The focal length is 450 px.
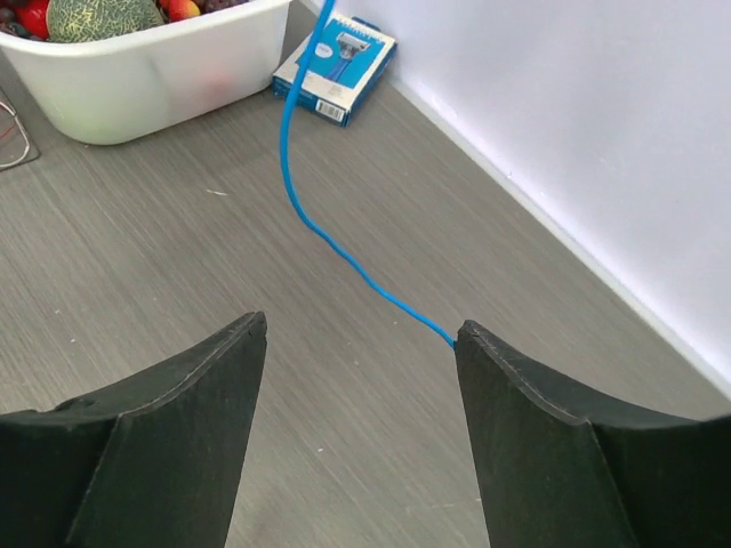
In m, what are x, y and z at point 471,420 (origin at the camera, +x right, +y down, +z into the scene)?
(0.030, 0.043, 0.130)

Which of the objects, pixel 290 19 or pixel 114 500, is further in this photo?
pixel 290 19

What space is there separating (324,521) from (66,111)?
1.557 ft

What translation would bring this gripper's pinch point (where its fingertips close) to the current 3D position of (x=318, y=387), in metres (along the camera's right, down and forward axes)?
(-0.045, 0.093, 0.286)

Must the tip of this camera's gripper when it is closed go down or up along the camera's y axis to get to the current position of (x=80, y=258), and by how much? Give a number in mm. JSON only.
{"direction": "up", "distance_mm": 33}

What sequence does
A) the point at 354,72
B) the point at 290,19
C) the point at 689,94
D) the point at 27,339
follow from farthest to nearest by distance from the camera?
1. the point at 290,19
2. the point at 354,72
3. the point at 689,94
4. the point at 27,339

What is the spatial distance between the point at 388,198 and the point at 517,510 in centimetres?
50.1

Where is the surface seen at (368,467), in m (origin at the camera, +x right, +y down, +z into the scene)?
(0.001, 0.178, 0.409)

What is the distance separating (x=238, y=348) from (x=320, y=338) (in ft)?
1.128

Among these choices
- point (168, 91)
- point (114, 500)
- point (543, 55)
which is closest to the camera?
point (114, 500)

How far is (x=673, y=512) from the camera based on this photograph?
50mm

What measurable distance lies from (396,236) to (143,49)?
1.063ft

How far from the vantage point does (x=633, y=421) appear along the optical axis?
65 millimetres

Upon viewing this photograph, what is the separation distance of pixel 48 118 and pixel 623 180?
2.200 feet

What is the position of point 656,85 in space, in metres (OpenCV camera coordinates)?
(0.300, -0.196, 0.459)

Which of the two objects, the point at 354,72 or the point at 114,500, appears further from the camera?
the point at 354,72

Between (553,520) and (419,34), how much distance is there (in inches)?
27.43

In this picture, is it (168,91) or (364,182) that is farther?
(364,182)

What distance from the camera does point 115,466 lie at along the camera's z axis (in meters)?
0.062

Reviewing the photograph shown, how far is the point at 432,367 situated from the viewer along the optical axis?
0.471 m

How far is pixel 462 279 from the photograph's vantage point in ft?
1.748

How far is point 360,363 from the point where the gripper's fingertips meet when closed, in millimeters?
316

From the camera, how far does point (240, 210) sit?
515 mm

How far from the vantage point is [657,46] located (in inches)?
17.38

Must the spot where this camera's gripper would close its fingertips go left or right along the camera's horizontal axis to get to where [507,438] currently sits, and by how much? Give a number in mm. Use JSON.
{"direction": "right", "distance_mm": 33}

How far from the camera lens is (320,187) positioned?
55.5cm

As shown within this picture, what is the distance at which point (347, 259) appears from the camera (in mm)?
512
